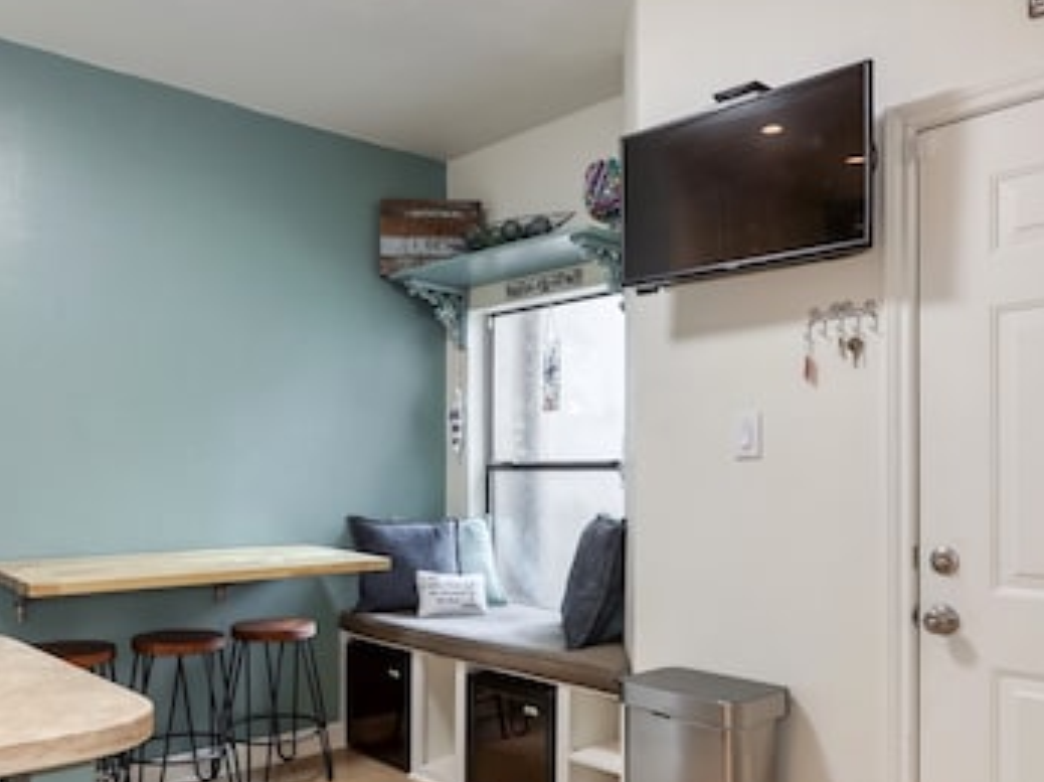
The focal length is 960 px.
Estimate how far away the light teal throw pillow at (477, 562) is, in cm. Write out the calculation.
Opposite edges: (465, 518), (488, 605)
True span ≈ 40.7 cm
Span in pixels = √((488 - 465)² + (605 - 518)²) = 90 px
Depth = focal length × true span / span in pixels = 960 × 40.7 / 90 = 434.1 cm
